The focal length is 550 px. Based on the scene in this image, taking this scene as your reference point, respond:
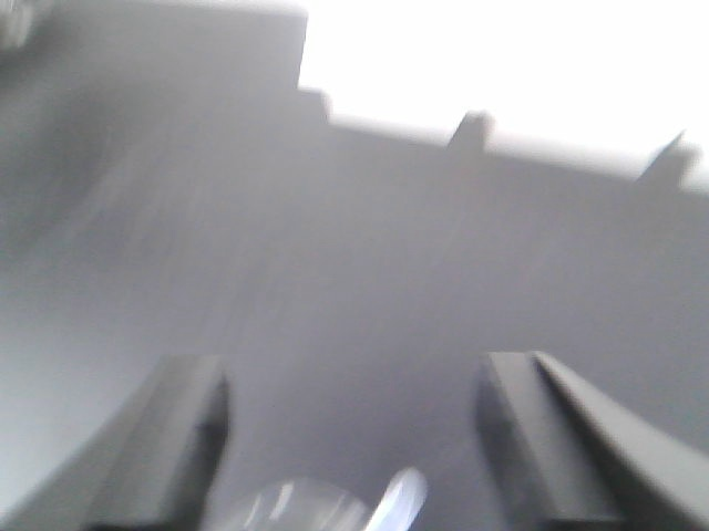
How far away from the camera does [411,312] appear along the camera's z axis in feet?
1.244

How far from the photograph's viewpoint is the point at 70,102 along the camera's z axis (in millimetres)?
633

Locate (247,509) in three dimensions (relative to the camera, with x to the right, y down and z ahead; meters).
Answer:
(-0.059, 0.144, 0.304)

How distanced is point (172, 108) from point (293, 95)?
0.134 metres

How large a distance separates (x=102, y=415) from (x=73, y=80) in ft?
1.564

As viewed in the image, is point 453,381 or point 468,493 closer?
point 468,493

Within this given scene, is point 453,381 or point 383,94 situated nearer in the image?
point 453,381

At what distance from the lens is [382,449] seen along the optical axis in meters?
0.319

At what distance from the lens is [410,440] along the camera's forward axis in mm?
320

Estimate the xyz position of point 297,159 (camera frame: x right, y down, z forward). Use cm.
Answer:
(-5.4, -8.3, 51.0)

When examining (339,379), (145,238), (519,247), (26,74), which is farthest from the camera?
(26,74)

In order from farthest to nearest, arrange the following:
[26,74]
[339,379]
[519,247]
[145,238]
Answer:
[26,74], [145,238], [519,247], [339,379]

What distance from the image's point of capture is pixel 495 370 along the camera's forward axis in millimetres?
106

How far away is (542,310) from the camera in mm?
368

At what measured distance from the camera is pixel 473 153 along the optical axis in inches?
19.07

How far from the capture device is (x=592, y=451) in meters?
0.084

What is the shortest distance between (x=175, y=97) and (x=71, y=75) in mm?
167

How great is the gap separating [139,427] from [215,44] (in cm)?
67.7

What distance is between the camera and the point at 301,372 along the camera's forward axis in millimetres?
359

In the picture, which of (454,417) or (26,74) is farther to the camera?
(26,74)

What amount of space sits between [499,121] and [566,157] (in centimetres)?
6.4

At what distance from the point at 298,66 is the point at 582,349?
1.439ft

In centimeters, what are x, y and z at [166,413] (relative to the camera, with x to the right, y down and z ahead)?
(-3.2, 2.8, 9.4)
